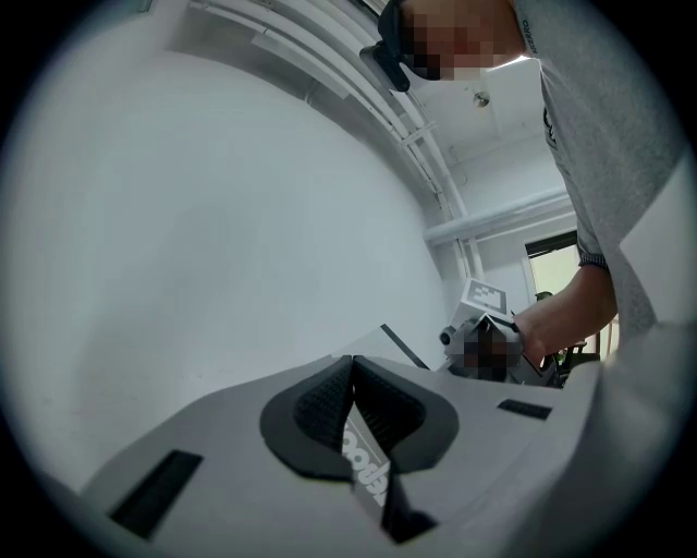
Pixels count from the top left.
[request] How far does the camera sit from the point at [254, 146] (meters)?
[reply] Looking through the camera, the point at [254, 146] is about 0.550 meters away.
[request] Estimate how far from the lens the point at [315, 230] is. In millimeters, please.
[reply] Along the camera's viewing axis, the point at [315, 230] is 688 millimeters out.
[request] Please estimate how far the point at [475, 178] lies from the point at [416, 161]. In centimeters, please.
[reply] As the crow flies, the point at [475, 178] to the point at [416, 161] is 95.2 centimeters.
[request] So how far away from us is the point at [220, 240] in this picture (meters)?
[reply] The point at [220, 240] is at a depth of 0.413 meters.
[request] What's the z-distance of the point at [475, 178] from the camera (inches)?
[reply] Measured from the camera, the point at [475, 178] is 66.4 inches away.
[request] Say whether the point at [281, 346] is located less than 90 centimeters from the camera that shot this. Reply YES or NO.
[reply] YES.
